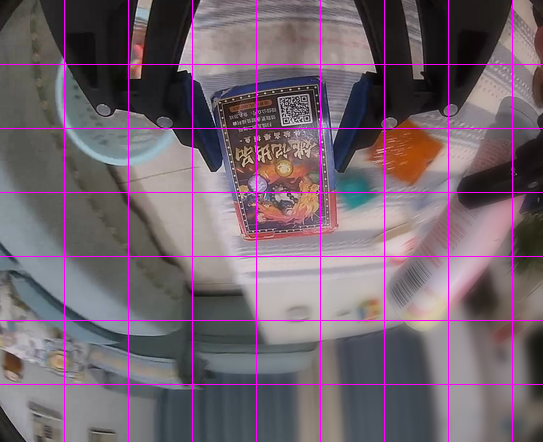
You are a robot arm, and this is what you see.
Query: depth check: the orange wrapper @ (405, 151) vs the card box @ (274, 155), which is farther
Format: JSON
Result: {"estimate": "orange wrapper"}
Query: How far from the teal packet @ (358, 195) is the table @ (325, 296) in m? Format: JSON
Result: {"estimate_m": 0.370}
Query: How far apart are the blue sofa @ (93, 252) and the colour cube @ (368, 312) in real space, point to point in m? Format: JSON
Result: {"estimate_m": 0.864}
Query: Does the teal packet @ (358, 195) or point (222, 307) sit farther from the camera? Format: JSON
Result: {"estimate": "point (222, 307)"}
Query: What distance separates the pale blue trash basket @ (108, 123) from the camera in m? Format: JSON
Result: {"estimate_m": 0.328}
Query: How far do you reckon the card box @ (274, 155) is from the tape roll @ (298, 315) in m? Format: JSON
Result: {"estimate_m": 0.582}
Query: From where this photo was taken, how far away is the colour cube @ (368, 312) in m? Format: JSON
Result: {"estimate_m": 0.591}
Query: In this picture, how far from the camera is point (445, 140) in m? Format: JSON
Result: {"estimate_m": 0.232}
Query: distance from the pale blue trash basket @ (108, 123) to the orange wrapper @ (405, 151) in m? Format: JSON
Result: {"estimate_m": 0.521}
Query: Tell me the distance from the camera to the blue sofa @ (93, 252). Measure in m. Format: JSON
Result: {"estimate_m": 0.527}
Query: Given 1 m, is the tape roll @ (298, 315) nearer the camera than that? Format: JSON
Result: {"estimate": true}
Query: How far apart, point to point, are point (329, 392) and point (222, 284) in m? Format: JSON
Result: {"estimate_m": 1.457}
